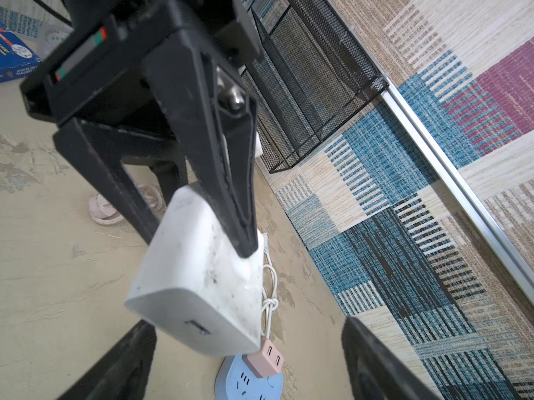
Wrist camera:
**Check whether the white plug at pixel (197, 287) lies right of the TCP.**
no

